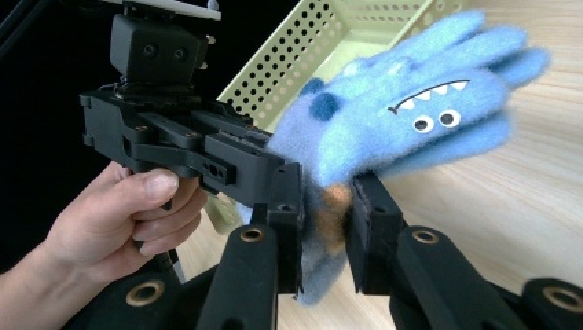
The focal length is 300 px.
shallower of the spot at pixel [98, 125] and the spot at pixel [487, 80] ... spot at pixel [487, 80]
